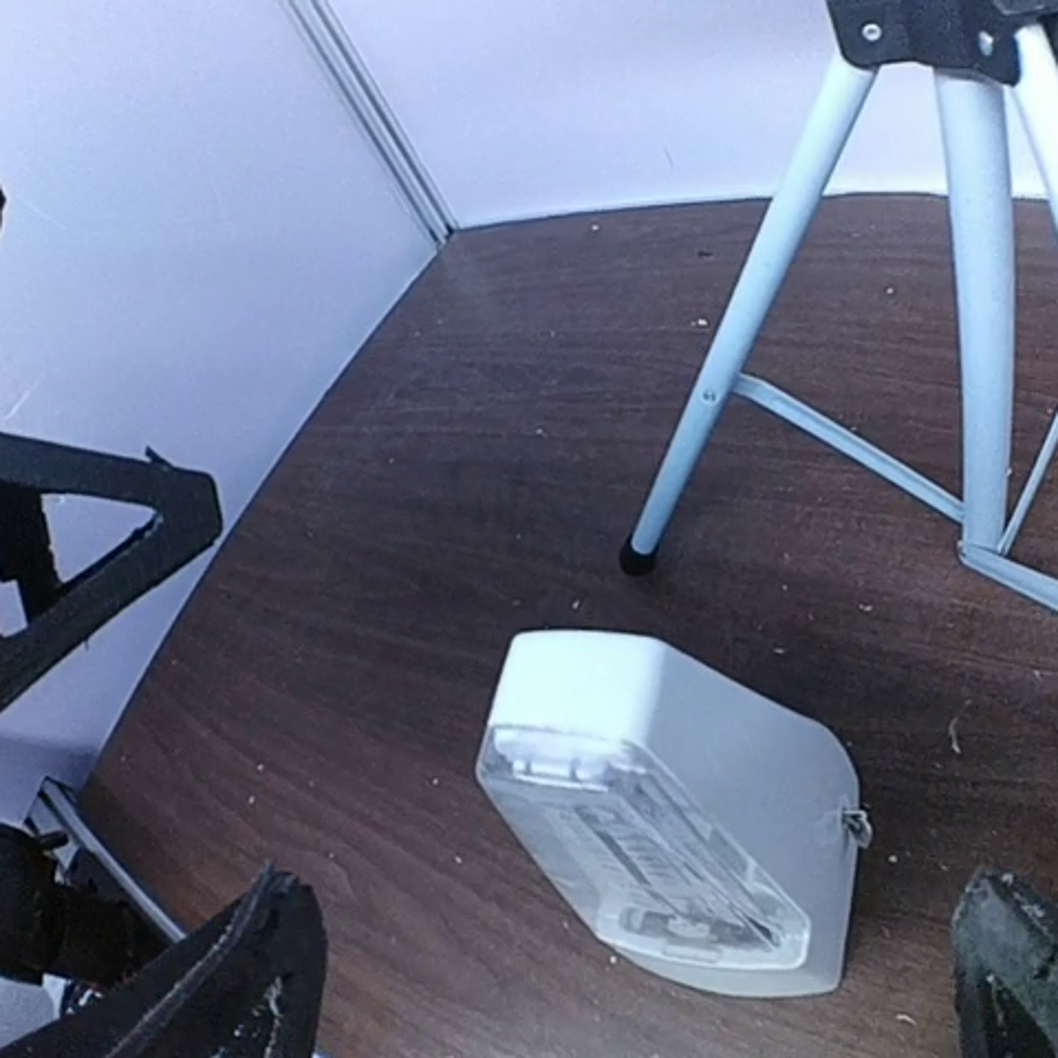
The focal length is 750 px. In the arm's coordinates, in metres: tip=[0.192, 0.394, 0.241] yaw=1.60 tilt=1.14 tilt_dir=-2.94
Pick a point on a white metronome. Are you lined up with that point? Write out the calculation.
White metronome: pixel (693, 816)
Where the gripper would land, going straight down: (833, 990)
Gap right in the image ≈ -0.010 m
Gap up in the image ≈ 0.035 m
Image right, in the arm's axes = (cos(yaw), sin(yaw)) = (cos(1.60), sin(1.60)) = (-0.029, 1.000)
Image up, in the arm's axes = (-sin(yaw), cos(yaw)) = (-1.000, -0.029)
Move = gap right × image right + gap up × image up = -0.010 × (-0.029, 1.000) + 0.035 × (-1.000, -0.029) = (-0.035, -0.011) m
Goal = tip + move = (0.192, 0.394) + (-0.035, -0.011) = (0.157, 0.383) m
Length of the move = √((-0.035)² + (-0.011)²) = 0.037 m
Lined up (within 0.02 m)? 0.037 ≥ 0.02, so no
